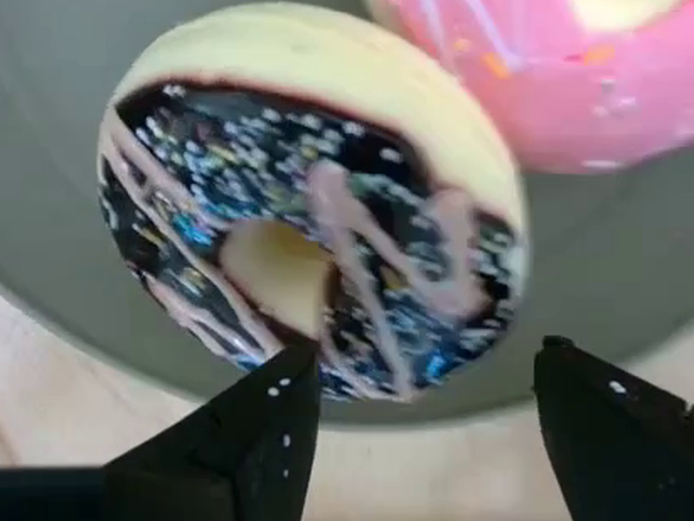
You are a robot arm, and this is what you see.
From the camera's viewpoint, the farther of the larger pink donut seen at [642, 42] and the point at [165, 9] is the point at [165, 9].
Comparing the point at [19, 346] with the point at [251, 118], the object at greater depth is the point at [19, 346].
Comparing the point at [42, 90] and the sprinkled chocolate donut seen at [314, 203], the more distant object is the point at [42, 90].
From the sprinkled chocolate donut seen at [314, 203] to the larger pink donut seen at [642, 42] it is 0.06 metres.
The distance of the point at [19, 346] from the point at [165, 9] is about 0.11 metres.
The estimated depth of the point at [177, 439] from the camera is 0.07 metres.
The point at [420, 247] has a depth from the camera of 0.09 metres.
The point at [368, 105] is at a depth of 0.07 metres.
